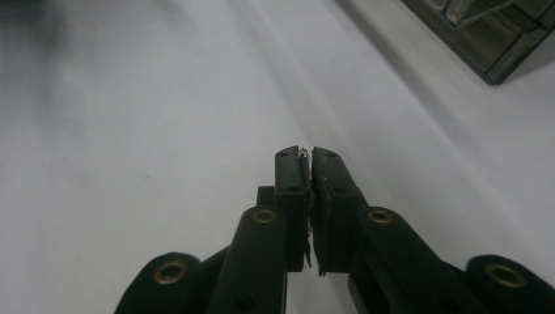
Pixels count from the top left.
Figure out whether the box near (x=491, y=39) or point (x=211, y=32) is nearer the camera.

box near (x=491, y=39)

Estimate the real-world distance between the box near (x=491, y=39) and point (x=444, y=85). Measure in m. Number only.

0.031

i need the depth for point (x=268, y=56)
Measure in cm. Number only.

18.3

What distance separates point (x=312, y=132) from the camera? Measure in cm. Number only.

15.7

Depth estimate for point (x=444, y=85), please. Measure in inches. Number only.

6.6

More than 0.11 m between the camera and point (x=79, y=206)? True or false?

True.

